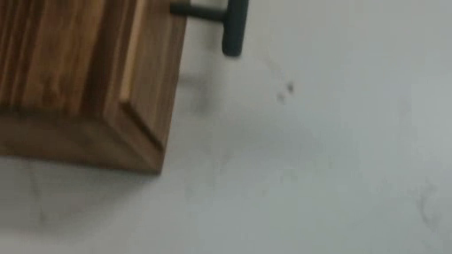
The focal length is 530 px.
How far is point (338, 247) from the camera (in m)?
0.431
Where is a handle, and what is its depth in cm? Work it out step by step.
Position in the image: (233, 18)
Edge pixels: (170, 11), (246, 21)
Size in pixels = √((246 − 170)² + (21 − 11)²) = 77 px
True size ≈ 5.6 cm
Distance from the camera = focal length × true size / size in pixels = 530 × 5.6 / 77 = 38.5 cm
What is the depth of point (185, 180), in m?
0.443
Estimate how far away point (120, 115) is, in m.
0.340
